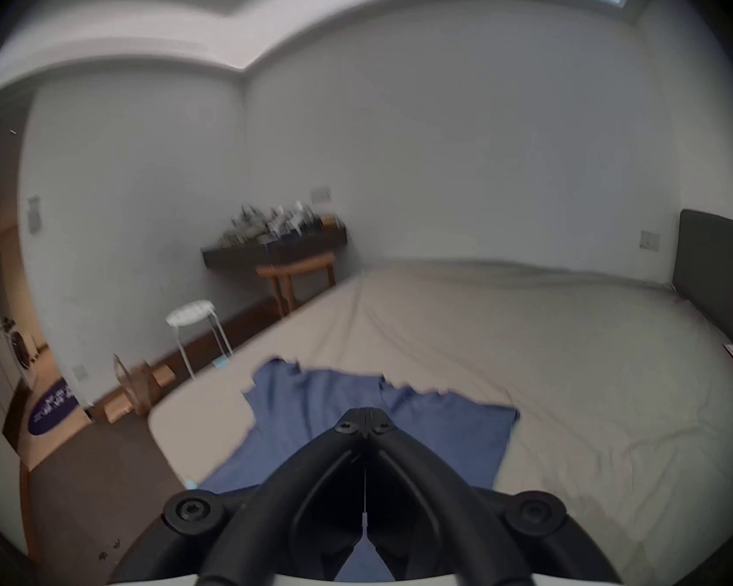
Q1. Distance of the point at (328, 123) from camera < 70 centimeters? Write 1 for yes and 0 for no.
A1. 0

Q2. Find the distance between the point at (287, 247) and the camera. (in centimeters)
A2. I'd estimate 122.4 centimeters.

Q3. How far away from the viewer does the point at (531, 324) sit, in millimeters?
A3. 656 millimeters.

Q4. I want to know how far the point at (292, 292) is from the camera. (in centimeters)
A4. The point at (292, 292) sits about 118.4 centimeters away.

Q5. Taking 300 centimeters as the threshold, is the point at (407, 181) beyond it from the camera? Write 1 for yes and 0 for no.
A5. 0

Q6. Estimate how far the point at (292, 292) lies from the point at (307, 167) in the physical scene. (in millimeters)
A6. Best guess: 1030 millimeters.

